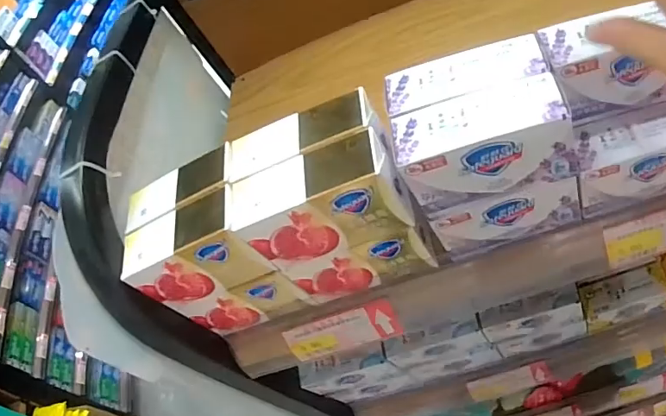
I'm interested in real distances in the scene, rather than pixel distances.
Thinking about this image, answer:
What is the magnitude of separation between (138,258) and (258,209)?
0.329 feet

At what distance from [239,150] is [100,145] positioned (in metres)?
0.117

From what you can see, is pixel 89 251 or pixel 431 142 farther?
pixel 89 251

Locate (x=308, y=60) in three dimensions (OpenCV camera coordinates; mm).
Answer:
(-32, -166, 586)

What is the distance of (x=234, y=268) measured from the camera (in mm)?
355

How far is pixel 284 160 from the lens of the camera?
0.327 m

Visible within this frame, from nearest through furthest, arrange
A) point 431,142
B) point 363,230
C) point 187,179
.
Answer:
point 431,142 < point 363,230 < point 187,179

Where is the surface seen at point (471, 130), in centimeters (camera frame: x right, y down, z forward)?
(7.3, -4.2, 27.5)

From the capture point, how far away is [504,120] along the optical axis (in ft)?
0.884

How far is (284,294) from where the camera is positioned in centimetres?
38.7

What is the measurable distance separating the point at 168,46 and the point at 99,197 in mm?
265

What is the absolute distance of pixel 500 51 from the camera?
0.298 metres

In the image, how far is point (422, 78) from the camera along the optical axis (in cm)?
31.1

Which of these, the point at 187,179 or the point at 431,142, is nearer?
the point at 431,142

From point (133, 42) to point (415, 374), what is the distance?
44.2 centimetres

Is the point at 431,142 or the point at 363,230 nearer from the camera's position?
the point at 431,142

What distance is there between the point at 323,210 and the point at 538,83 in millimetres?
141

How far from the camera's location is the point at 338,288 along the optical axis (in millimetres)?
385

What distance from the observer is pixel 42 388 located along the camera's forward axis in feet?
5.240

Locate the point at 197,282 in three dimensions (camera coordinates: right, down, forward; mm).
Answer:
(-97, 50, 365)

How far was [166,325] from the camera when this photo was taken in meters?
0.399

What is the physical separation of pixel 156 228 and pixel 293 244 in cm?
10.1

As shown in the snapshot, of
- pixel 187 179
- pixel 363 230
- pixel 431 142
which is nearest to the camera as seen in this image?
pixel 431 142
